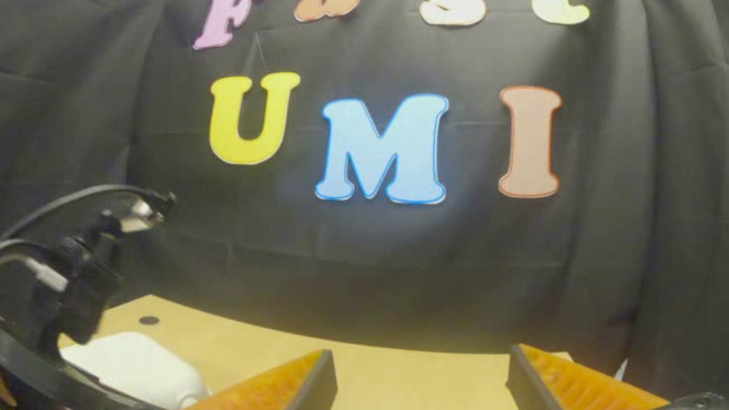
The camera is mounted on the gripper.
What distance separates the point at (471, 218) from the camera in cm?
77.6 cm.
How far away from the viewer does the point at (581, 34) sit in cm?
69.8 cm.
Which is closer to the camera if you compare the point at (184, 313) and the point at (666, 95)?
The point at (666, 95).
